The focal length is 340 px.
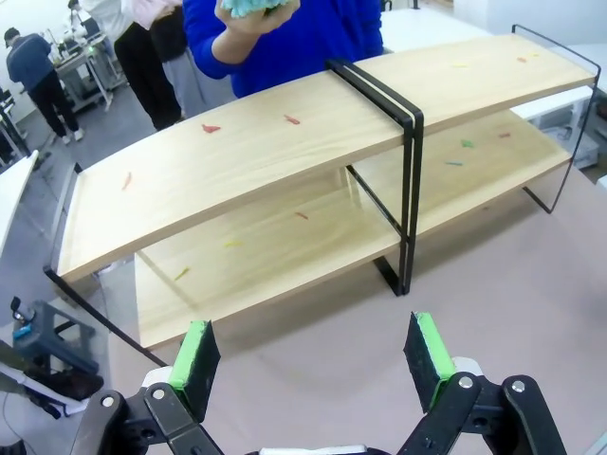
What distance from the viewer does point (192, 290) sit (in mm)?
478

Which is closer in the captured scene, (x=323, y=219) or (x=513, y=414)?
(x=513, y=414)

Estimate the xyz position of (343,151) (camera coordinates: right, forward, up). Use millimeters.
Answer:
(38, 328, 80)

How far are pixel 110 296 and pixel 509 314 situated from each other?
186.4cm

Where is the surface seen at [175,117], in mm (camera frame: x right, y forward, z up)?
(-1108, 2710, 996)

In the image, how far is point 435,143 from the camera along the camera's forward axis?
0.58 m

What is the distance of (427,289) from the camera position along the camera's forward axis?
585 millimetres

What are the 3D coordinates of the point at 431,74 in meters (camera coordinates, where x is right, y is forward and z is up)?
(0.166, 0.401, 0.209)

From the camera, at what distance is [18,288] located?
186.5cm

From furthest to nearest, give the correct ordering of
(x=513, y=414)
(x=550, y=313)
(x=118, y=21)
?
(x=118, y=21) → (x=550, y=313) → (x=513, y=414)

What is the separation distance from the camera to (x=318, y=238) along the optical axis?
499 millimetres

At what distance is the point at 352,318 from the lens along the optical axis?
1.899 feet

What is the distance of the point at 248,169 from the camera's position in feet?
1.11

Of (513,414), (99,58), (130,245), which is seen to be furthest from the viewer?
(99,58)

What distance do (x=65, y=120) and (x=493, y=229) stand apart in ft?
12.12

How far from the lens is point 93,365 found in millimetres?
1423

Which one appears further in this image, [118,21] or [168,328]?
[118,21]

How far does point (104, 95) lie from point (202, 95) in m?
2.20

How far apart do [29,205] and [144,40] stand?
1894 millimetres

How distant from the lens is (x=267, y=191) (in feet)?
1.06

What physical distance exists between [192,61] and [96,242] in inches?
87.37

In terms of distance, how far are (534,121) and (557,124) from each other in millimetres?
680

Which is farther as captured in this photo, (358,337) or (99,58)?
(99,58)
